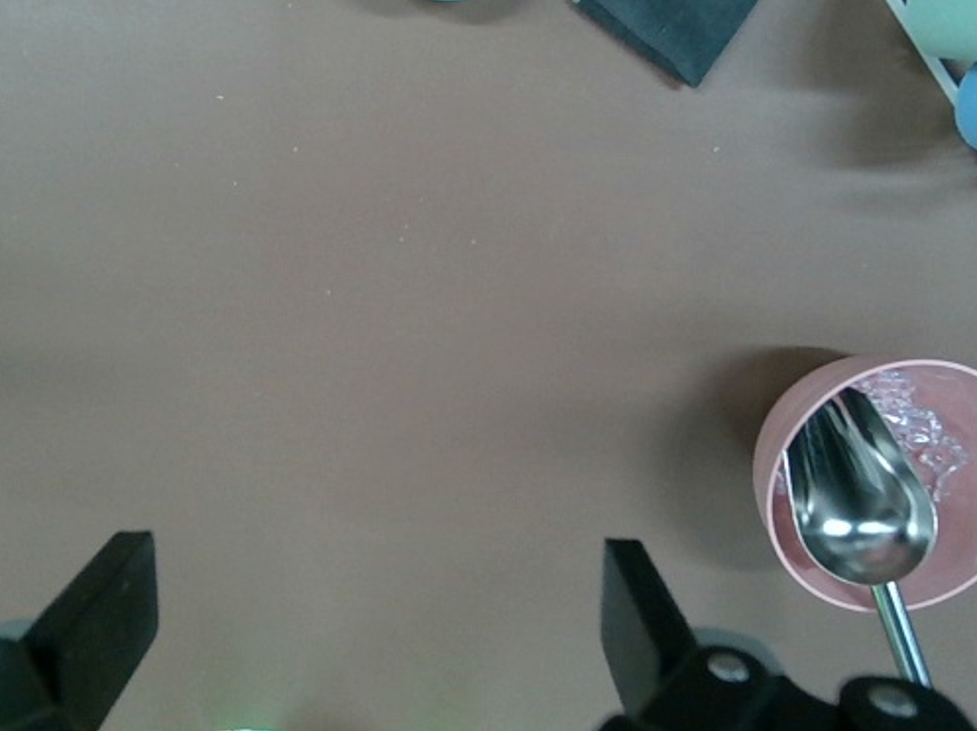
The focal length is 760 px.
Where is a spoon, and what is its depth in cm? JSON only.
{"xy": [865, 515], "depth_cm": 56.3}
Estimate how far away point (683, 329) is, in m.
0.605
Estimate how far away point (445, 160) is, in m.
0.572
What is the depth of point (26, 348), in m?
0.592
